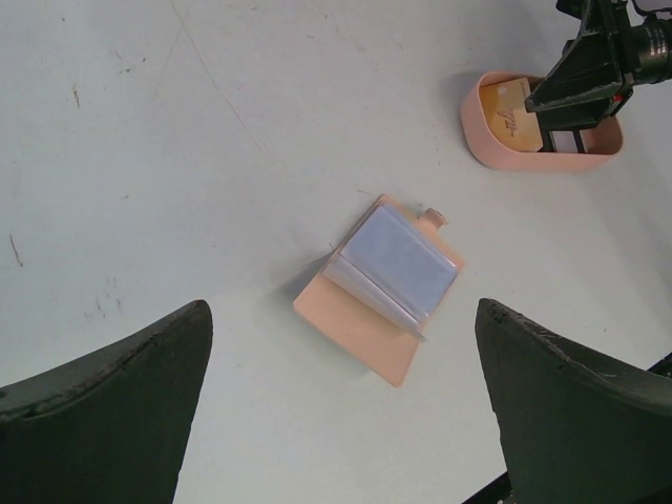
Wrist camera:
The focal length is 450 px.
How far away from the viewer does the spot at x=528, y=83 sit, in cm?
49.4
Need to know if the spot at x=500, y=452 is further from the camera than the spot at x=607, y=151.
no
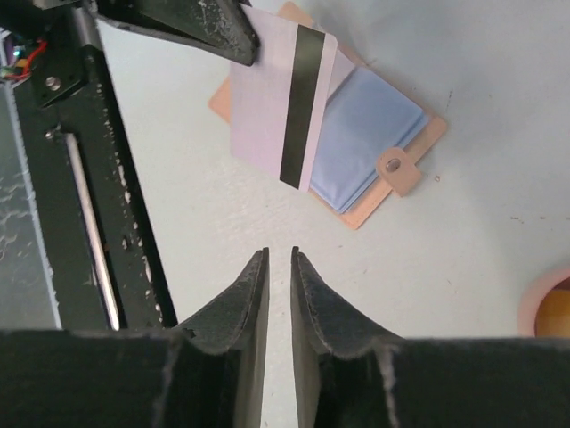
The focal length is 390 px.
How far away from the viewer does the spot at x=141, y=46 sit, in cm?
38.4
Need to know if the spot at x=472, y=349 is further from the camera than the spot at x=201, y=61.
no
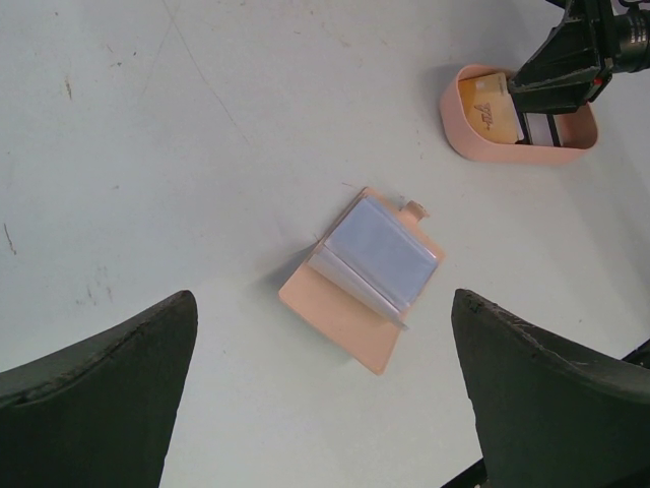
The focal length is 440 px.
How far away from the viewer does the spot at x=12, y=58 sit, in cm?
36.3
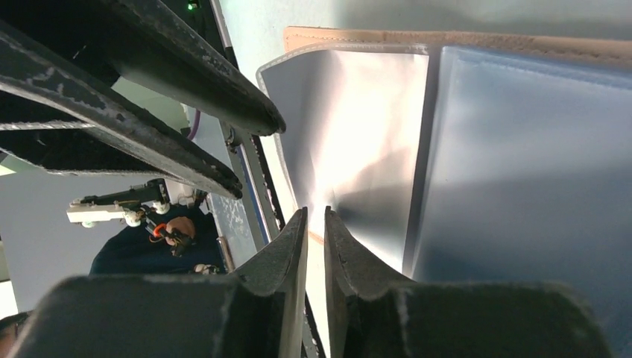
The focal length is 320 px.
How far away from the viewer does the spot at x=238, y=236 sit, in cm?
51.7
